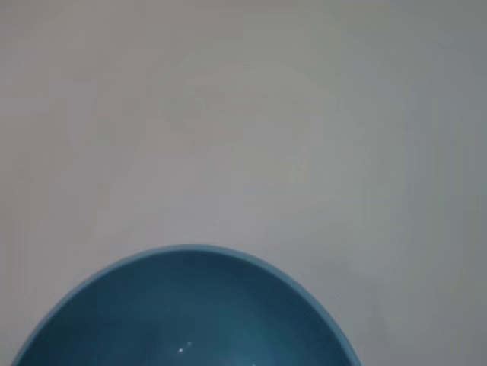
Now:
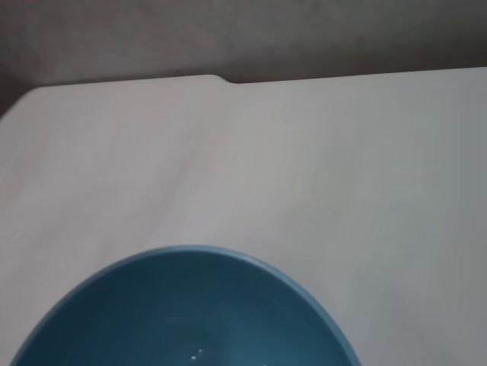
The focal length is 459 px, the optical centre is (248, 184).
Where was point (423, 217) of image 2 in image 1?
[275, 115]
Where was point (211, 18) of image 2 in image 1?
out of view
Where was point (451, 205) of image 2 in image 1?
[303, 106]
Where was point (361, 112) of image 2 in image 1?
out of view
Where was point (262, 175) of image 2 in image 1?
[120, 46]
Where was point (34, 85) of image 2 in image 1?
out of view
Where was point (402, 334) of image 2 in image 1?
[230, 225]
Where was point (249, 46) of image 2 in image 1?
out of view
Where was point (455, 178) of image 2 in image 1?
[313, 80]
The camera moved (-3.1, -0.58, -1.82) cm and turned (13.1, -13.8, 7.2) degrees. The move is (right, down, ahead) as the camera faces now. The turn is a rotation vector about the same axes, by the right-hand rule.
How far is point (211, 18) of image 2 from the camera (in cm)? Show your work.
Same point in image 1: out of view, so can't triangulate
Depth ≈ 52.7 cm
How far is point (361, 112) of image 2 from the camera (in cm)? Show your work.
Same point in image 1: out of view, so can't triangulate
Depth ≈ 44.9 cm
